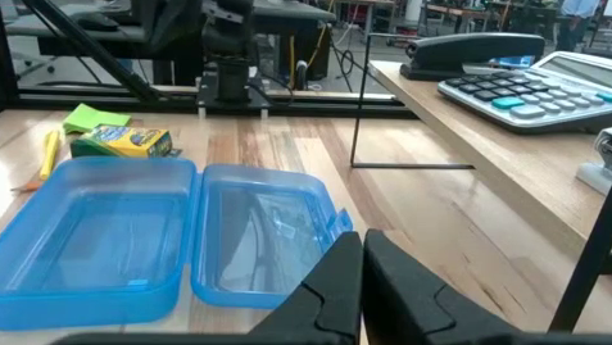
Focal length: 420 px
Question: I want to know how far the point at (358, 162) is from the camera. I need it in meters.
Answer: roughly 0.613 metres

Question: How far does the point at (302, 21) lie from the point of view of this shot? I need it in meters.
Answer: roughly 1.134 metres

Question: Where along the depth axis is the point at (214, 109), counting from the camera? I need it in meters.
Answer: roughly 0.748 metres

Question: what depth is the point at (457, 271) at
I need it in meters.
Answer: roughly 0.389 metres

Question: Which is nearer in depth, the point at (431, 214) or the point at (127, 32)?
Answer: the point at (431, 214)

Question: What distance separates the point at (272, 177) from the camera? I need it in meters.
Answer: roughly 0.510 metres

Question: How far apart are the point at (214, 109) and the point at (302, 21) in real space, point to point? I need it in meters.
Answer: roughly 0.512 metres

